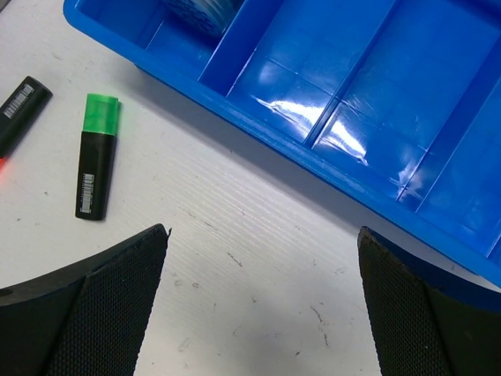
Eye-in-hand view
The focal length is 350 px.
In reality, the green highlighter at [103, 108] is 2.7 cm wide.
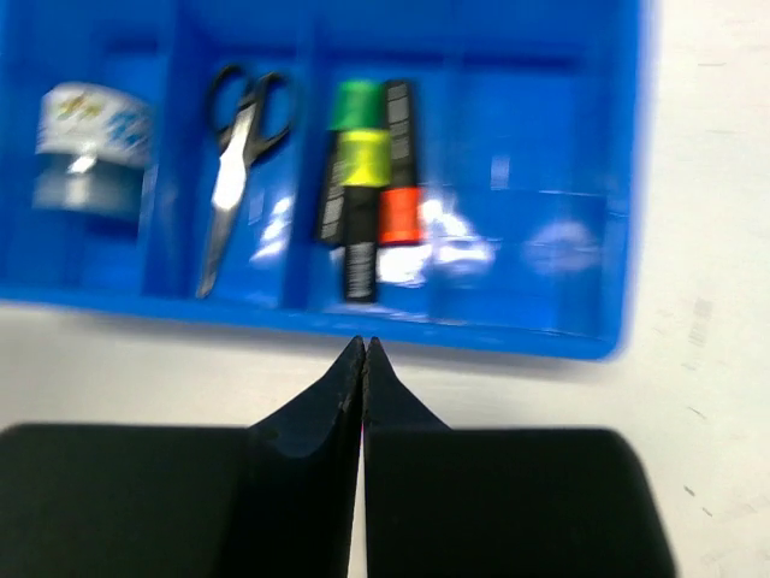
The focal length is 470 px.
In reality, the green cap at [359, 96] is 3.1 cm wide.
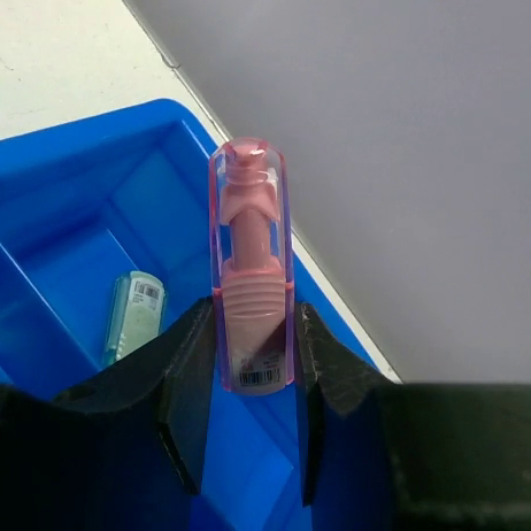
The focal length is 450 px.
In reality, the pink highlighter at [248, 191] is 2.4 cm wide.
